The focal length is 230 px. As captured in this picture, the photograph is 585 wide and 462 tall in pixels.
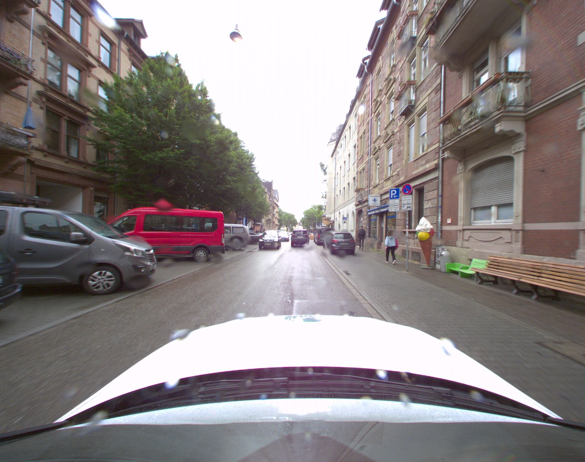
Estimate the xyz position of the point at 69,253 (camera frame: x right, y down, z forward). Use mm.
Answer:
(-4963, 501, 5207)

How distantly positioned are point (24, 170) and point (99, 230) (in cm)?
1140

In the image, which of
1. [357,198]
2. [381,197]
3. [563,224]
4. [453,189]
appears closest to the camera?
[563,224]

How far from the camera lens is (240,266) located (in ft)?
31.5

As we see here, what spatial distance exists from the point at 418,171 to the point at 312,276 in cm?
755

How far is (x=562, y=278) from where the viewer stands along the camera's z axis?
4458 mm

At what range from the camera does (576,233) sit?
174 inches

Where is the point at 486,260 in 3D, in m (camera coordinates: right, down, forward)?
(5.81, 0.88, 6.53)

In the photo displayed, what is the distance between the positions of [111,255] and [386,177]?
48.3 ft

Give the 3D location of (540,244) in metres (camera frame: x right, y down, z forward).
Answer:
(5.90, 0.33, 5.14)

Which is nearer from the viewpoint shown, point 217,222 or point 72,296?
point 72,296

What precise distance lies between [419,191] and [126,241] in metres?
11.8

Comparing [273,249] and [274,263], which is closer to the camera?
[274,263]

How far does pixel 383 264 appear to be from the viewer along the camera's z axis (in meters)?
9.92

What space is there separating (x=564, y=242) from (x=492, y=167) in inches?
121

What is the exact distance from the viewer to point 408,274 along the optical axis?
7.49m

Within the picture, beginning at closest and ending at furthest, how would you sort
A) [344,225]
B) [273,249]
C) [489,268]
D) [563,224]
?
[563,224] → [489,268] → [273,249] → [344,225]

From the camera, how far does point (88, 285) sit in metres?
5.46

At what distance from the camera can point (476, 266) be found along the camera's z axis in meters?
6.82

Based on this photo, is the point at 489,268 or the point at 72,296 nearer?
the point at 72,296

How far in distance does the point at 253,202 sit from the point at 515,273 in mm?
33187

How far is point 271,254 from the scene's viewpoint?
50.1ft

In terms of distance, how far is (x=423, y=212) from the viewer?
32.8 ft
